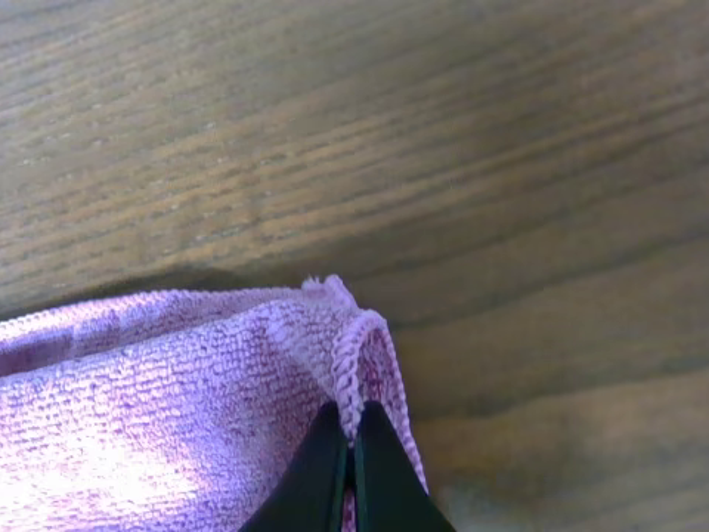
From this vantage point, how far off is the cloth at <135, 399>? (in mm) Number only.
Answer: 122
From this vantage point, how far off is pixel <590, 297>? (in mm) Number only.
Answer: 125
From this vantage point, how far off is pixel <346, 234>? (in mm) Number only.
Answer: 141
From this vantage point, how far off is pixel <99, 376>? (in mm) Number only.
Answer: 124
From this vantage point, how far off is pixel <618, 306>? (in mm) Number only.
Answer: 124
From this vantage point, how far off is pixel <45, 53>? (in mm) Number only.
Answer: 177
